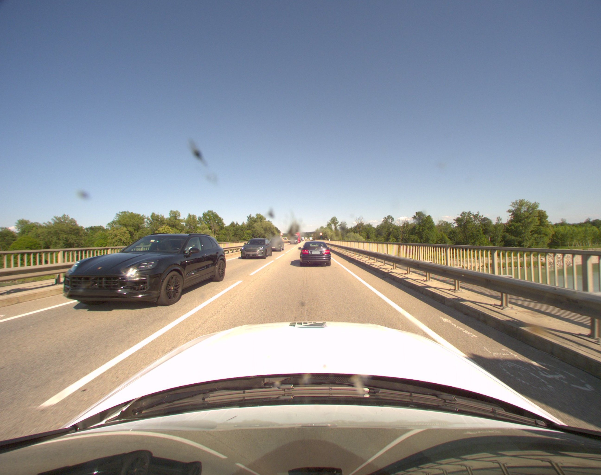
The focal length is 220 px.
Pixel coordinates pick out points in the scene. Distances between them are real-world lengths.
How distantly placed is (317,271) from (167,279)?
22.7ft

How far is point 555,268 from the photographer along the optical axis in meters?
4.44

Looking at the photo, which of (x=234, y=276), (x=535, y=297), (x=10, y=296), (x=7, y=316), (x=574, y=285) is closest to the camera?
(x=535, y=297)

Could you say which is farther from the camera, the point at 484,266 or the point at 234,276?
the point at 234,276

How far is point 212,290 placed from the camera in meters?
6.81

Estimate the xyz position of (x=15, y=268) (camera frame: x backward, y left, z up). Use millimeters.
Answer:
(-5500, 7063, -789)

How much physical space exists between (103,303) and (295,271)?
7096 millimetres

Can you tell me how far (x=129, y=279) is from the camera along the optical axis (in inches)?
179

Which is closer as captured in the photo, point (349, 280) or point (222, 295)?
point (222, 295)

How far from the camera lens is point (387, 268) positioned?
33.1 feet

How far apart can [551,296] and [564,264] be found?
1882 millimetres

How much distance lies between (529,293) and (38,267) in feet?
41.1

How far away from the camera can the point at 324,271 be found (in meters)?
10.7

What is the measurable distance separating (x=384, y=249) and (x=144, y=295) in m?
12.6

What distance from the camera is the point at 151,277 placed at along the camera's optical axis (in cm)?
480

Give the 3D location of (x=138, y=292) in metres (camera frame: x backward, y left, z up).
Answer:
(-4.73, 3.50, -1.17)

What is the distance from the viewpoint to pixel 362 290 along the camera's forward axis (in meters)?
6.59

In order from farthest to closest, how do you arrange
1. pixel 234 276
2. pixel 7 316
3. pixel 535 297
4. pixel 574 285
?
pixel 234 276 > pixel 7 316 > pixel 574 285 > pixel 535 297

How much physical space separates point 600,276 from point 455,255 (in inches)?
139

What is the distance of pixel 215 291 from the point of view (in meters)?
6.71

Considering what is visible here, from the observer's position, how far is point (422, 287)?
20.3 ft

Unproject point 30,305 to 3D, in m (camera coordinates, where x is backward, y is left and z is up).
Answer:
(-5.23, 6.36, -1.60)

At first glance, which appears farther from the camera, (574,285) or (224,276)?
(224,276)
